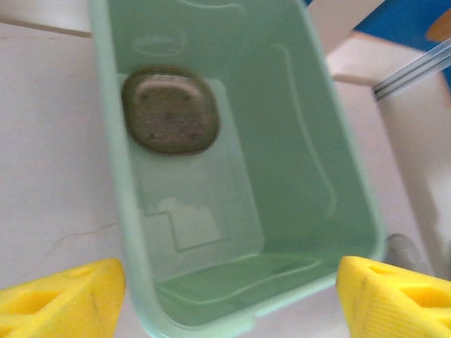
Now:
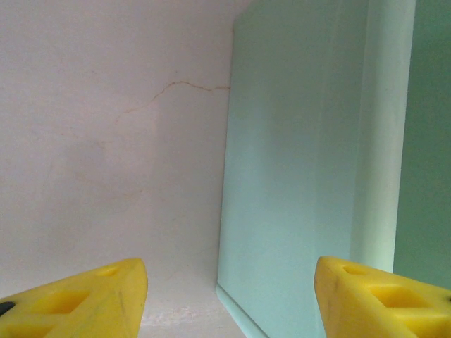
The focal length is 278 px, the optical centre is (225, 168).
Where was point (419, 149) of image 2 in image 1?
[289, 218]
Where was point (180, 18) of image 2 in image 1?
[57, 188]
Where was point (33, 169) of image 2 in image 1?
out of view
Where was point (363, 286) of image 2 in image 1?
on the gripper
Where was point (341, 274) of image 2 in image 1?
on the gripper
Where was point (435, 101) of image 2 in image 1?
[283, 178]
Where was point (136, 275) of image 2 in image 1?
on the gripper
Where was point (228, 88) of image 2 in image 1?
[111, 224]
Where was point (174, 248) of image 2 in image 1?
out of view
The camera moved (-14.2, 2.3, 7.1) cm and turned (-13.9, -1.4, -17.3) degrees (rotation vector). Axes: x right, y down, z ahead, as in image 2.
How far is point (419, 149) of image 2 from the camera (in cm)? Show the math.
Same point in image 1: (289, 218)
Lens distortion: small
With the camera's turn undone = (289, 218) rotated by (13.9, 1.4, 17.3) degrees = (287, 169)
Disparity in x = 287 - 419 = -132 px
Pixels from centre = 287 - 225 = 62 px
Depth = (focal length * move right - pixels from centre * move ahead) / disparity = (278 * (-14.2) - 62 * 7.1) / (-132) = (-3947.6 - 440.2) / (-132) = -4387.8 / (-132) = 33.2 cm
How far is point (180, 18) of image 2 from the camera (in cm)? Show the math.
Same point in image 1: (57, 188)
Lens distortion: small
With the camera's turn undone = (57, 188) rotated by (13.9, 1.4, 17.3) degrees = (72, 70)
Disparity in x = 72 - 180 = -108 px
Pixels from centre = 72 - 225 = -153 px
Depth = (focal length * move right - pixels from centre * move ahead) / disparity = (278 * (-14.2) - (-153) * 7.1) / (-108) = (-3947.6 - (-1086.3)) / (-108) = -2861.3 / (-108) = 26.5 cm
